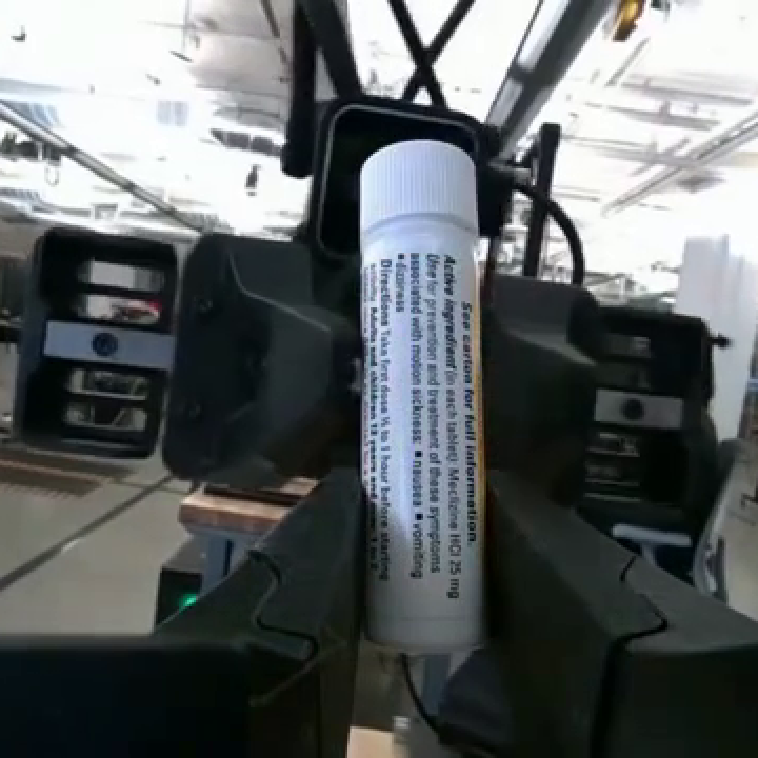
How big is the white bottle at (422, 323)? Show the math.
Actual span ≈ 7.5 cm
Edges: (422, 142), (422, 651)
Span in the image = 651 − 142 = 509 px
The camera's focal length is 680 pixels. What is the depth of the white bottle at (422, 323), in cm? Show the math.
Depth = focal length × actual span ÷ span in the image = 680 × 7.5 ÷ 509 = 10.0 cm
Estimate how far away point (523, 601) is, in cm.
8.4
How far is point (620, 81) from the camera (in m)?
4.532
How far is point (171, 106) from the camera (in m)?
5.304
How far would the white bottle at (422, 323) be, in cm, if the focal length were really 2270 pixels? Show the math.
Depth = focal length × actual span ÷ span in the image = 2270 × 7.5 ÷ 509 = 33.4 cm
